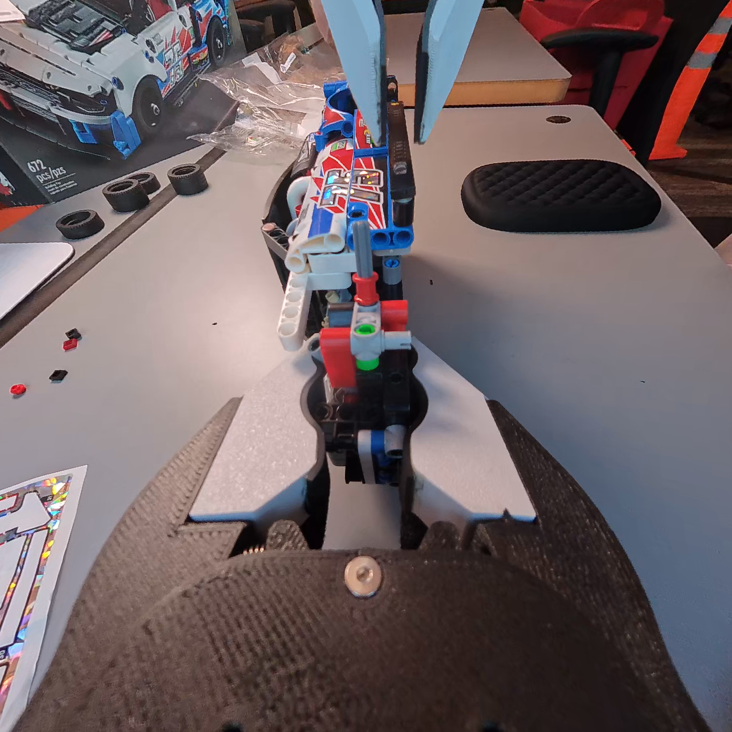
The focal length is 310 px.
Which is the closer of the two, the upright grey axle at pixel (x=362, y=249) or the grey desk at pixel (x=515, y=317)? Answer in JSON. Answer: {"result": "upright grey axle"}
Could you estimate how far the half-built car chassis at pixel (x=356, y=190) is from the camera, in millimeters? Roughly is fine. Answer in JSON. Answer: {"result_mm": 111}
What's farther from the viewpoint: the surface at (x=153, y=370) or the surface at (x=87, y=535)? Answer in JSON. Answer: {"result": "surface at (x=153, y=370)"}
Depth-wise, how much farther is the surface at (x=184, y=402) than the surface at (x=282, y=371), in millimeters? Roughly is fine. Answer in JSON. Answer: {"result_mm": 101}
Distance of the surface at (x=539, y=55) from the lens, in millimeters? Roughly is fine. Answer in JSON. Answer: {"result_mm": 628}
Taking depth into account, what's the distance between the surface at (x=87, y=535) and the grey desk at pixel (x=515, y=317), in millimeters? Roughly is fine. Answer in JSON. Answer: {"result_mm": 299}
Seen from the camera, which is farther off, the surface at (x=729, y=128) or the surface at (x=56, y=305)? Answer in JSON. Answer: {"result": "surface at (x=729, y=128)"}
